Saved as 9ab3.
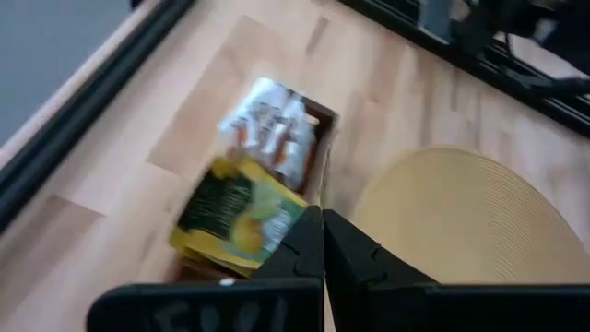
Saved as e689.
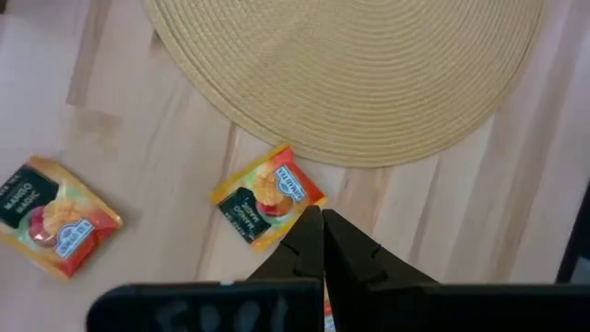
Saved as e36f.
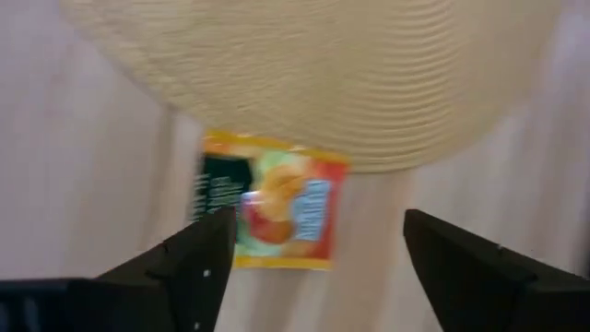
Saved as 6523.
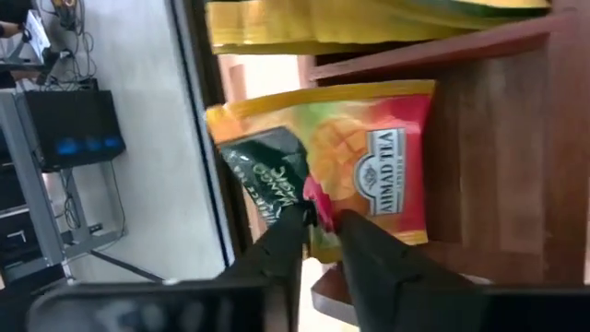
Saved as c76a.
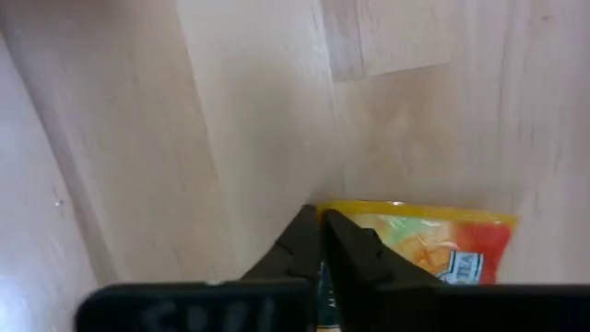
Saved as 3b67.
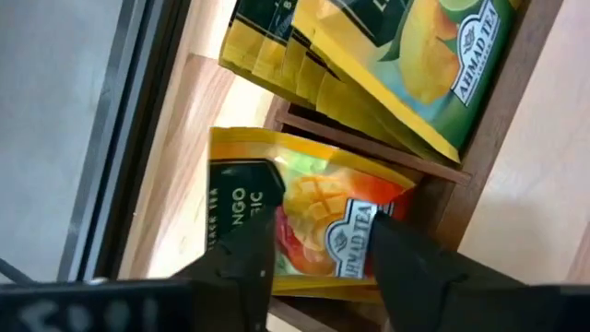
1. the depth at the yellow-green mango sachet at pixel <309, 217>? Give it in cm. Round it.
About 10 centimeters
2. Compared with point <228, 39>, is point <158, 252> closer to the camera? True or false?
False
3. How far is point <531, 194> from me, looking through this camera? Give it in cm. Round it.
About 13 centimeters
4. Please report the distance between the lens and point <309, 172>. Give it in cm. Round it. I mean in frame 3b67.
About 10 centimeters
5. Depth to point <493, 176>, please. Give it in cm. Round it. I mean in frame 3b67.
About 13 centimeters
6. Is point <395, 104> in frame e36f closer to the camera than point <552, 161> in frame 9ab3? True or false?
True
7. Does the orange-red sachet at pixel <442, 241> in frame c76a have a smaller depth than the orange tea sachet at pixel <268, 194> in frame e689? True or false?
True
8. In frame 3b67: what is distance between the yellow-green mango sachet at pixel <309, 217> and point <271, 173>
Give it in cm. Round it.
About 2 centimeters
